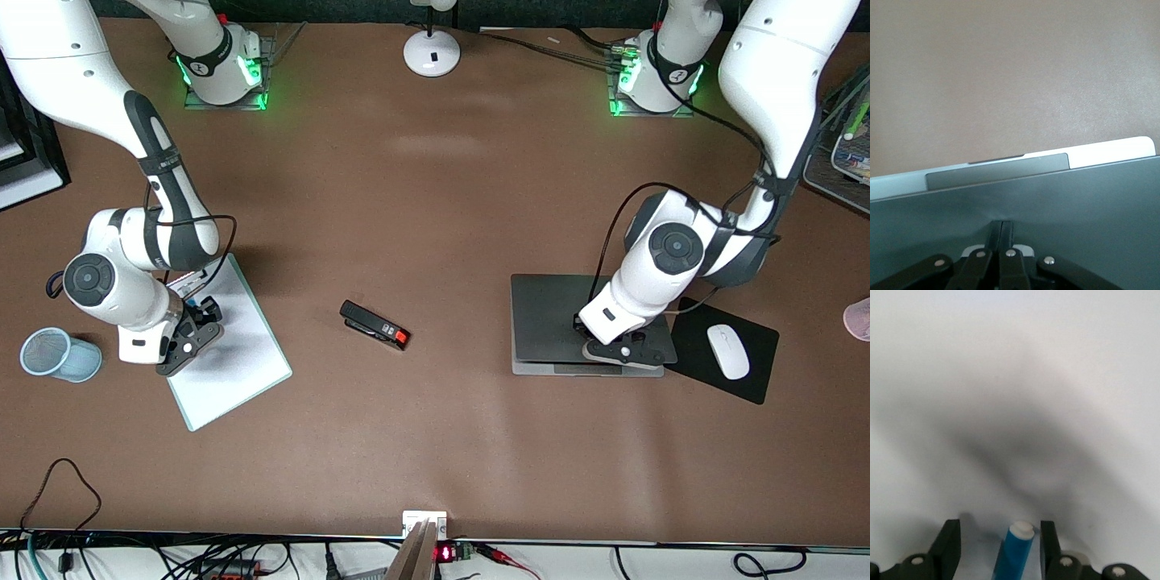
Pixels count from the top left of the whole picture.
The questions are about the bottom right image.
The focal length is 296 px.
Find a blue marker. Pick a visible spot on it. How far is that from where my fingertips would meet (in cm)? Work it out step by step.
Where the fingertips would meet: pixel (1001, 538), depth ≈ 16.4 cm
Blue marker: pixel (1008, 571), depth ≈ 17.4 cm
Forward = object depth - fingertip depth = 17.4 - 16.4 = 1.0 cm
Right of the fingertips ≈ 0.3 cm
Down from the fingertips ≈ 2.4 cm
Straight-line distance = sqrt(forward^2 + right^2 + down^2) = sqrt(1.0^2 + 0.3^2 + 2.4^2) = 2.6 cm
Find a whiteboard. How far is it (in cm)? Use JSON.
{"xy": [1027, 384], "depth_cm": 17.0}
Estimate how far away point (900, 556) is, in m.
0.185
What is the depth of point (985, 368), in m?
0.169
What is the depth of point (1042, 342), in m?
0.167
